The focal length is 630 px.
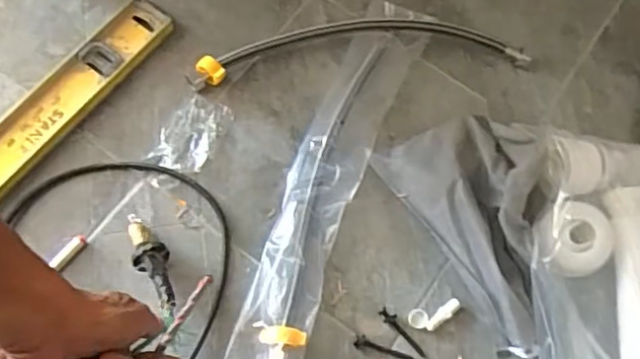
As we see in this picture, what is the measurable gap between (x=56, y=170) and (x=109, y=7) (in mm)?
193

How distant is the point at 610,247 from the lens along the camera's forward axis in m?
0.616

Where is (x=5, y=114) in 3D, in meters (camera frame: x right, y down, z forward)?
(-0.323, -0.066, 0.649)

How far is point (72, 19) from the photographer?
0.698 m

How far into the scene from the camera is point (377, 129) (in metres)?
0.686

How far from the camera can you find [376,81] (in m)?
0.685

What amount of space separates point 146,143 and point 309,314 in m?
0.243

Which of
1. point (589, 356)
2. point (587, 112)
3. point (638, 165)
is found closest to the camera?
point (589, 356)

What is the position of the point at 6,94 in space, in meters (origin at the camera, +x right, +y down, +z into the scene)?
(-0.332, -0.090, 0.669)

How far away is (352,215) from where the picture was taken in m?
0.646

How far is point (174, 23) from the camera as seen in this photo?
2.316 ft

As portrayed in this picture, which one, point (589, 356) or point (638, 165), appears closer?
point (589, 356)

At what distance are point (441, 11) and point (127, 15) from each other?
0.365m

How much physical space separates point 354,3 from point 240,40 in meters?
0.141

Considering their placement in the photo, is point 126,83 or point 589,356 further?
point 126,83

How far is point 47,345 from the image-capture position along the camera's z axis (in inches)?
16.19

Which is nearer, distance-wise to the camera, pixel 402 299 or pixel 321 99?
pixel 402 299

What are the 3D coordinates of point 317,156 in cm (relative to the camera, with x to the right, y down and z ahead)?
(-0.2, -2.3, 63.4)

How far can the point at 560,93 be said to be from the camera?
0.716 metres

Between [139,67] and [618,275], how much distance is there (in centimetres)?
53.4

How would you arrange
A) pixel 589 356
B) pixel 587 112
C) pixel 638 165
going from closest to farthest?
pixel 589 356 < pixel 638 165 < pixel 587 112

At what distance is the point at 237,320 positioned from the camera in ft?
1.963

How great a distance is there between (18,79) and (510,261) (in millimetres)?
544
